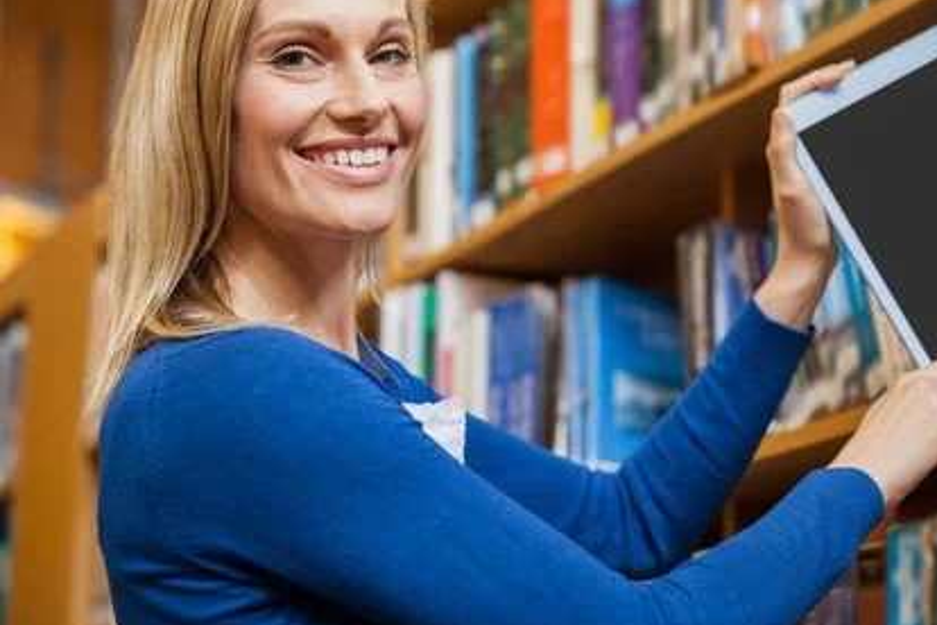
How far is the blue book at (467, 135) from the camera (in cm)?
256.8
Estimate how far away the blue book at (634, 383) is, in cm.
221.7
